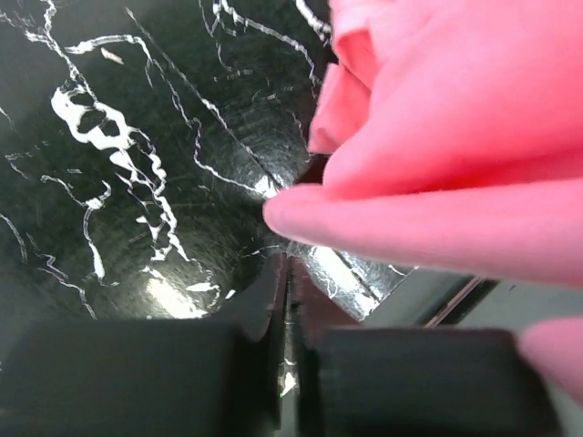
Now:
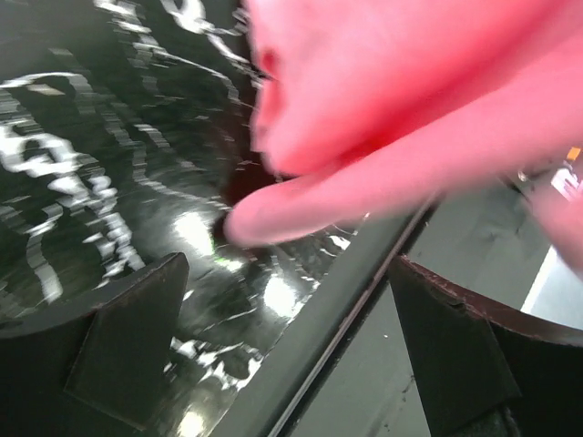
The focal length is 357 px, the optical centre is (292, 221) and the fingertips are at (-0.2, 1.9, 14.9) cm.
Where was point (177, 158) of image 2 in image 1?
[235, 143]
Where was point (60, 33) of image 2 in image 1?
out of view
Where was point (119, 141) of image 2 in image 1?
[175, 118]
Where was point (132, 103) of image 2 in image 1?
[193, 75]
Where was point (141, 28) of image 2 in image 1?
out of view
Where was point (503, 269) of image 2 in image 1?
out of view
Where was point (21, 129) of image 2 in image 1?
[76, 99]
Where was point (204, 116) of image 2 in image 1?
[273, 95]
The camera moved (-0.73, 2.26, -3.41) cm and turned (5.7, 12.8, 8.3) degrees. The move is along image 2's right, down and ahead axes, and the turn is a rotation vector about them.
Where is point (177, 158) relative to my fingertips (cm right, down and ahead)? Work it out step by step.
Same point in image 1: (235, 143)
Lens distortion: small
With the camera's turn undone = (235, 143) rotated by (-5.7, -12.8, -8.3) degrees = (142, 191)
Shift in x = 142 - 177 = -35 px
Pixels from centre = 142 - 292 = -150 px
Depth = (focal length · move right - pixels from centre · move ahead) / shift = (357 · (-0.73) - (-150) · (-3.41)) / (-35) = (-260.61 - 511.5) / (-35) = -772.11 / (-35) = 22.1 cm
Right of the camera = (x - centre x) · depth / focal length = (177 - 292) · 22.1 / 357 = -7.1 cm
Down from the camera = (y - centre y) · depth / focal length = (158 - 221) · 22.1 / 357 = -3.9 cm
Offset = (right, down, depth) - fingertips = (-7.1, -3.9, 22.1) - (-0.2, 1.9, 14.9) = (-6.9, -5.8, 7.2) cm
Is that point where the fingertips would close? no
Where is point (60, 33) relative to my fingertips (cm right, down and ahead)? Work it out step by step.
Same point in image 1: out of view, so can't triangulate
Depth ≈ 20.3 cm
Right of the camera ≈ -13.4 cm
Down from the camera ≈ -10.9 cm
Offset = (right, down, depth) - fingertips = (-13.4, -10.9, 20.3) - (-0.2, 1.9, 14.9) = (-13.2, -12.8, 5.4) cm
Is that point where the fingertips would close? no
